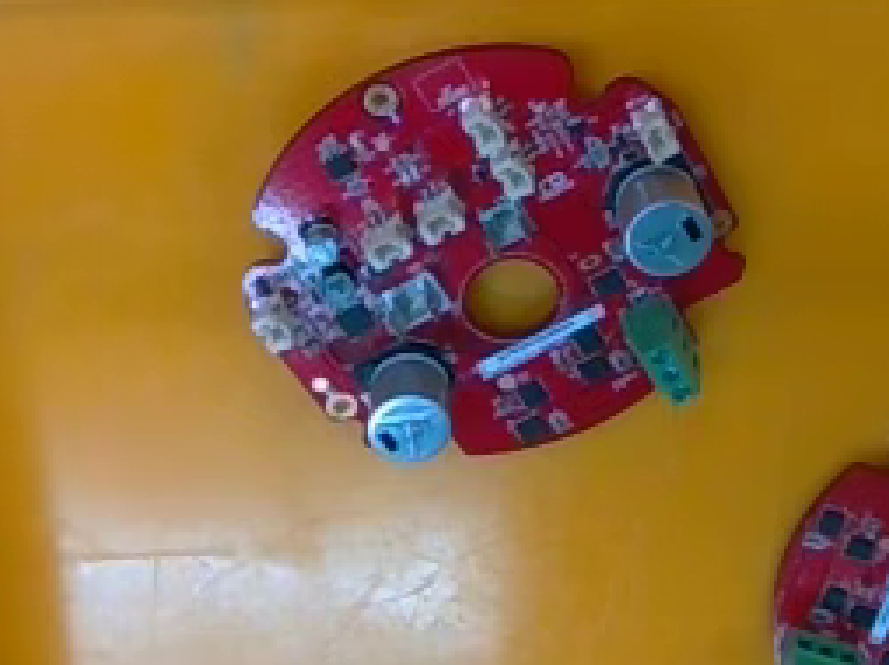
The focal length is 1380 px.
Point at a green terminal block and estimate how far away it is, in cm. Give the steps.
Position in the image: (659, 341)
Opposite edges: (639, 298), (691, 402)
Size in the image = sqrt((691 - 639)**2 + (402 - 298)**2) = 116 px
Real size ~ 2.3 cm
Distance = focal length * real size / size in the image = 1380 * 2.3 / 116 = 27.4 cm
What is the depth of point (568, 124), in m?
0.26
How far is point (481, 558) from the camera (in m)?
0.30
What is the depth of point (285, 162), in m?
0.26
